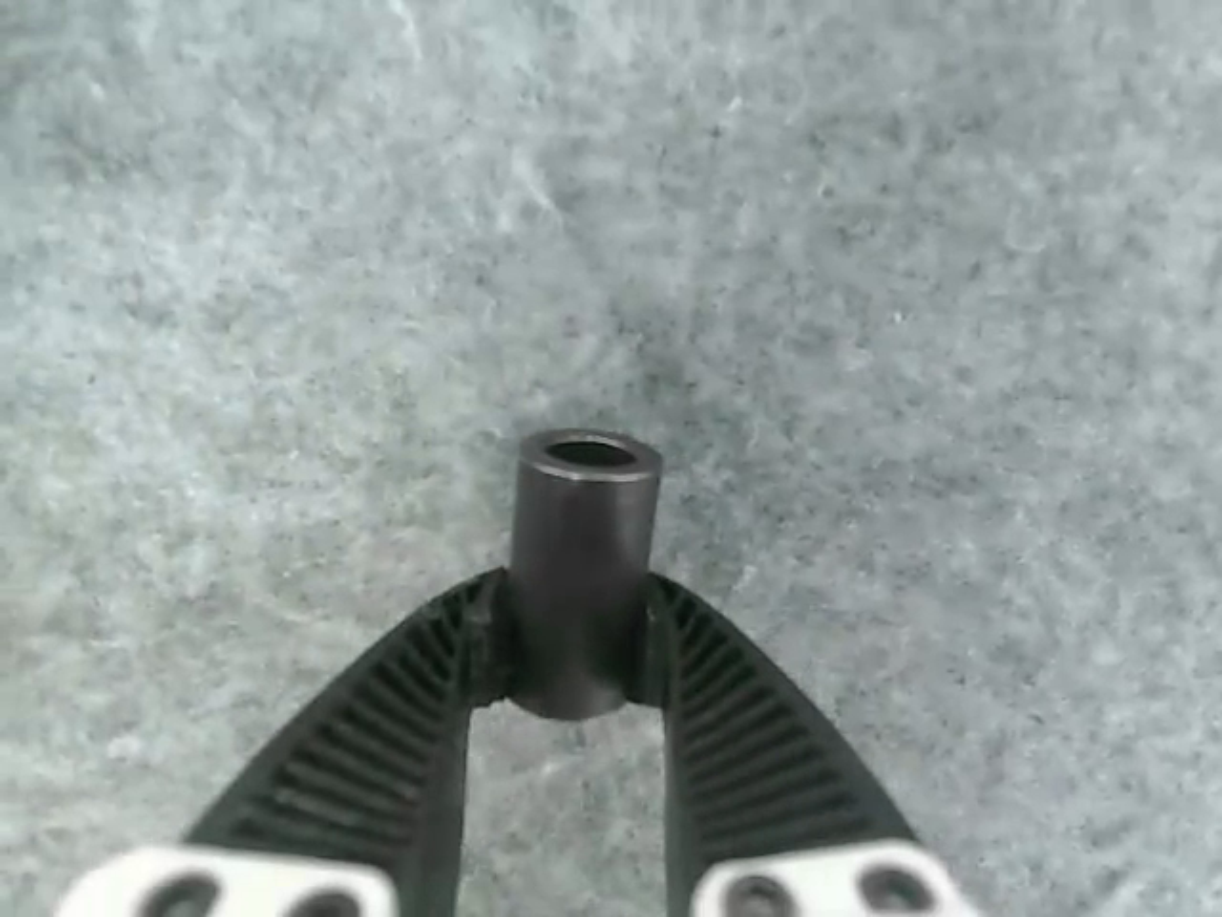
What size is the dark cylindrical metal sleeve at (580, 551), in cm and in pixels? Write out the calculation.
True size ~ 4.0 cm
Edge pixels: (564, 719), (593, 432)
Size in the image = sqrt((593 - 564)**2 + (719 - 432)**2) = 288 px
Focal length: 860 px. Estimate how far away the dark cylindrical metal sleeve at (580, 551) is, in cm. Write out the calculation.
Depth = focal length * true size / size in the image = 860 * 4.0 / 288 = 11.9 cm
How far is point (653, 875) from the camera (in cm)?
14.7
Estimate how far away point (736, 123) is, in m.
0.133
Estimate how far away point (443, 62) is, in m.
0.130
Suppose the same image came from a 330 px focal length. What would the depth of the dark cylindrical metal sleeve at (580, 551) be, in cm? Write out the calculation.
Depth = focal length * true size / size in the image = 330 * 4.0 / 288 = 4.6 cm
